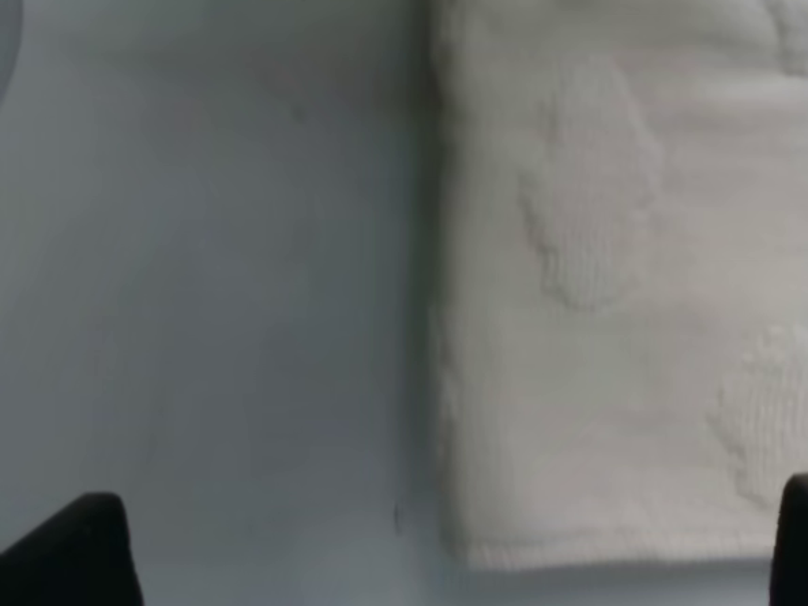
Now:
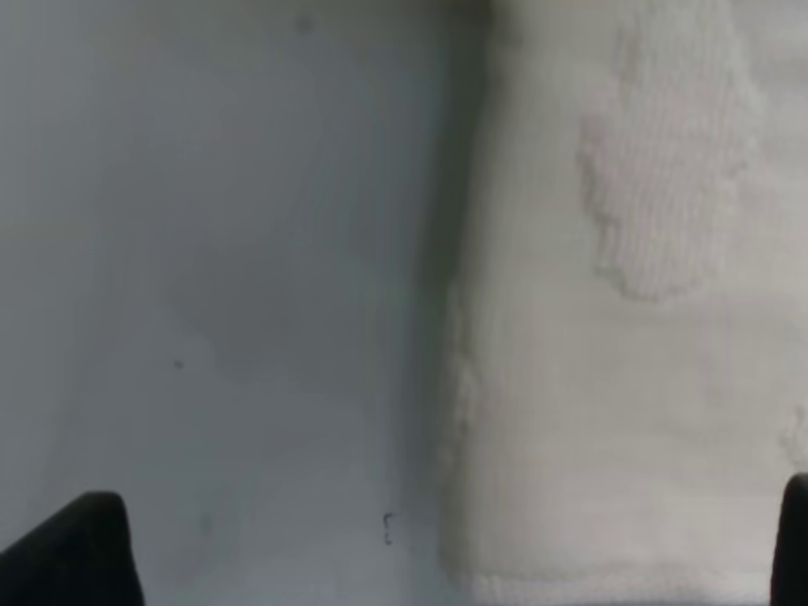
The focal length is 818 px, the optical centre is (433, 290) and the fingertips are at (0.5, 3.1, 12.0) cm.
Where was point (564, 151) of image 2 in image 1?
[508, 199]
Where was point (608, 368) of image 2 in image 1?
[559, 367]
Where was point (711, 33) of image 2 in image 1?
[612, 99]
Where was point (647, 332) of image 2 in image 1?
[588, 336]
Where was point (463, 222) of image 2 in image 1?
[437, 259]
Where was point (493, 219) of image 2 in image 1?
[459, 255]
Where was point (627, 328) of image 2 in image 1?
[571, 333]
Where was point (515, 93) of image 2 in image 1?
[465, 157]
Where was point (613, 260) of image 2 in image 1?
[555, 280]
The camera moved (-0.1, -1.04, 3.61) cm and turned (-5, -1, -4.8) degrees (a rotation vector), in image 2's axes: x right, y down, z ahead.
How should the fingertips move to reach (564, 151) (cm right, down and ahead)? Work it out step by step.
Same point in image 1: (508, 199)
Lens distortion: small
With the camera's turn undone = (508, 199) rotated by (5, 1, 4.8) degrees = (534, 133)
Disparity in x = 534 - 564 = -30 px
Pixels from centre = 534 - 433 = 101 px
Depth = (focal length · move right - pixels from centre · move ahead) / disparity = (818 · (-0.1) - 101 · 3.61) / (-30) = (-81.8 - 364.61) / (-30) = -446.41 / (-30) = 14.9 cm
Right of the camera = (x - centre x) · depth / focal length = (564 - 433) · 14.9 / 818 = 2.4 cm
Down from the camera = (y - centre y) · depth / focal length = (151 - 290) · 14.9 / 818 = -2.5 cm
Offset = (right, down, depth) - fingertips = (2.4, -2.5, 14.9) - (0.5, 3.1, 12.0) = (1.9, -5.6, 2.9) cm
Would closing now pinch that exact spot? no
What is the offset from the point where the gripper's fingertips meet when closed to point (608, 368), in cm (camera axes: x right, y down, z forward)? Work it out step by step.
Same point in image 1: (559, 367)
Lens distortion: small
With the camera's turn undone = (559, 367) rotated by (5, 1, 4.8) degrees = (569, 306)
Disparity in y = 306 - 368 = -62 px
Pixels from centre = 306 - 290 = 16 px
Depth = (focal length · move down - pixels from centre · move ahead) / disparity = (818 · (-1.04) - 16 · 3.61) / (-62) = (-850.72 - 57.76) / (-62) = -908.48 / (-62) = 14.7 cm
Right of the camera = (x - centre x) · depth / focal length = (608 - 433) · 14.7 / 818 = 3.1 cm
Down from the camera = (y - centre y) · depth / focal length = (368 - 290) · 14.7 / 818 = 1.4 cm
Offset = (right, down, depth) - fingertips = (3.1, 1.4, 14.7) - (0.5, 3.1, 12.0) = (2.6, -1.7, 2.7) cm
Would closing now pinch that exact spot? no
